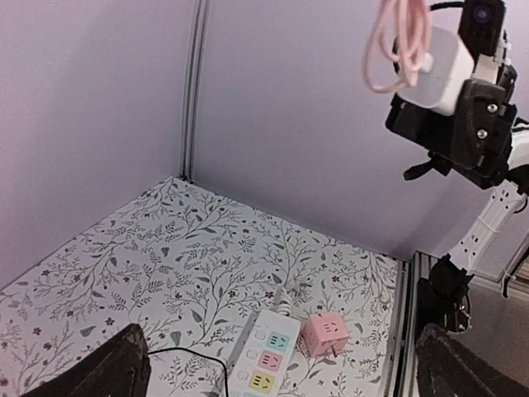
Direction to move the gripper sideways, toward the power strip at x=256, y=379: left.
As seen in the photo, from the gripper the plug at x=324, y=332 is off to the right.
